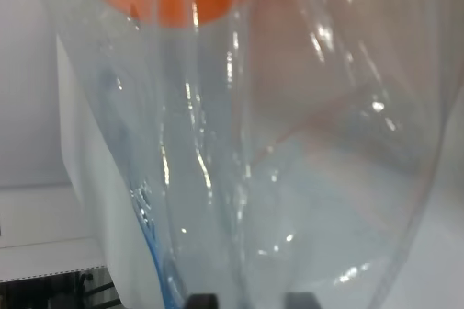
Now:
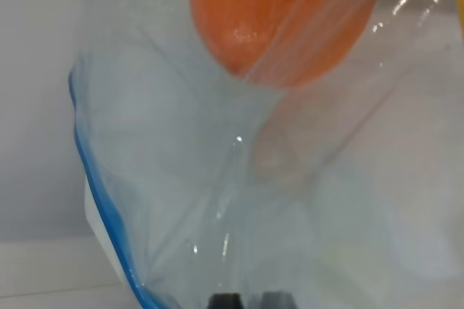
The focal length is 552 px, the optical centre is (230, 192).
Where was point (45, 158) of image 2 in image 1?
[18, 101]
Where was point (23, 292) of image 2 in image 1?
[25, 243]
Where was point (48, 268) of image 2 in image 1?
[48, 218]
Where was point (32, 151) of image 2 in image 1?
[3, 94]
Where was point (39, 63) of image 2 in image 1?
out of view
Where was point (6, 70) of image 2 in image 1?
out of view
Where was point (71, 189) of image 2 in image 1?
[49, 134]
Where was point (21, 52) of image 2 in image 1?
out of view
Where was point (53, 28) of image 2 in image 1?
out of view
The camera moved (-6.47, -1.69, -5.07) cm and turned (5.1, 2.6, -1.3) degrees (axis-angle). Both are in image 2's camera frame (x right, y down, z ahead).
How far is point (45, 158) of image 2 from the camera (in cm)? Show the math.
Match in image 1: (18, 101)
Lens distortion: small
Corrected for the turn = (18, 101) rotated by (-5.1, -2.6, 1.3) degrees = (-7, 145)
Disparity in x = -7 - 45 = -52 px
Pixels from centre = -7 - 230 = -237 px
Depth = (focal length * move right - pixels from centre * move ahead) / disparity = (552 * (-6.47) - (-237) * (-5.07)) / (-52) = (-3571.44 - 1201.59) / (-52) = -4773.03 / (-52) = 91.8 cm
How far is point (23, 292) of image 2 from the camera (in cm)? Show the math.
Match in image 1: (25, 243)
Lens distortion: small
Corrected for the turn = (25, 243) rotated by (-5.1, -2.6, 1.3) degrees = (-8, 289)
Disparity in x = -8 - 23 = -31 px
Pixels from centre = -8 - 230 = -238 px
Depth = (focal length * move right - pixels from centre * move ahead) / disparity = (552 * (-6.47) - (-238) * (-5.07)) / (-31) = (-3571.44 - 1206.66) / (-31) = -4778.1 / (-31) = 154.1 cm
